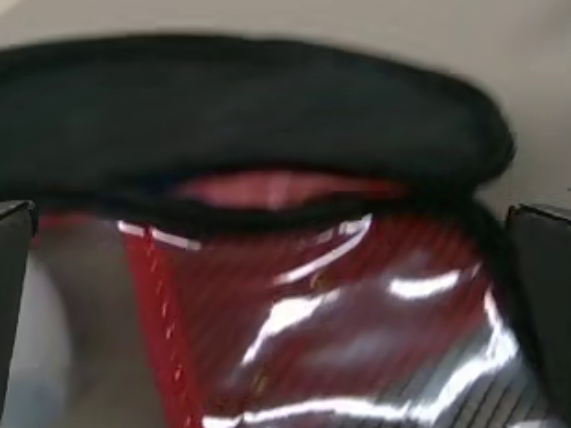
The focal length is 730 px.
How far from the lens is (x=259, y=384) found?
217 mm

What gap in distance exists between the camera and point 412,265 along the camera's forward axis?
0.784 ft

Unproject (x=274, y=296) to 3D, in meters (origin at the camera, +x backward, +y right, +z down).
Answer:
(-0.230, -0.004, 0.025)

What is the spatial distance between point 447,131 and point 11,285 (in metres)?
0.211

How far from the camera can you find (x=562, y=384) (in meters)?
0.094

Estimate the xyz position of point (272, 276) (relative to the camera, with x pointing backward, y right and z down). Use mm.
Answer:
(-232, -5, 19)

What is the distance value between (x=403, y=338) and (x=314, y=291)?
3.0 centimetres

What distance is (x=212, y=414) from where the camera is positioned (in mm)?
210

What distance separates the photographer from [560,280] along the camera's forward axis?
0.313ft

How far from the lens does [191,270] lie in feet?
0.744

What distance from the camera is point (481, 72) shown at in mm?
317

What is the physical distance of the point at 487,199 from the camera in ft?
0.886

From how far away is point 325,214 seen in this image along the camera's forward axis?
0.240 metres

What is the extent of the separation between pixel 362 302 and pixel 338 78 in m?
0.112

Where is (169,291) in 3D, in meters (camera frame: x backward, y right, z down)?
(-0.222, -0.036, 0.023)
